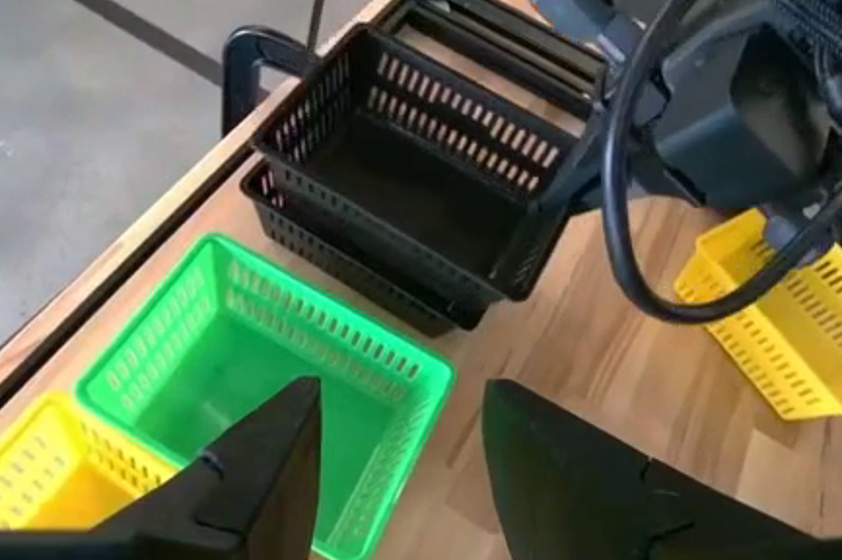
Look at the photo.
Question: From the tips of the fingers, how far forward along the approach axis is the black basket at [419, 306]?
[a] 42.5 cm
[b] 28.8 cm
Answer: [b] 28.8 cm

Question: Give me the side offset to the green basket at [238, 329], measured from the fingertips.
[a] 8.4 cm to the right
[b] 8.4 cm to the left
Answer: [b] 8.4 cm to the left

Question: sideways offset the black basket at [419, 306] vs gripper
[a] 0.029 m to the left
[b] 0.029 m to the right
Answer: [b] 0.029 m to the right

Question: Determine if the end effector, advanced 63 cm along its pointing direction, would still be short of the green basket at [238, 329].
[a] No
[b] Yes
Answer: [a] No

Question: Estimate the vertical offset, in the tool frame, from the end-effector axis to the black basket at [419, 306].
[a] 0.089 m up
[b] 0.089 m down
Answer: [b] 0.089 m down

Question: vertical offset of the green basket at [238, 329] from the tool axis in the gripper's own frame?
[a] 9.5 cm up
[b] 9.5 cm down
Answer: [b] 9.5 cm down

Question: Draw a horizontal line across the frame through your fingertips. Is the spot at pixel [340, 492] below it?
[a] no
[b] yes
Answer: [b] yes

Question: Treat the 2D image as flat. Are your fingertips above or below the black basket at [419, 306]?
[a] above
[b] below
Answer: [b] below

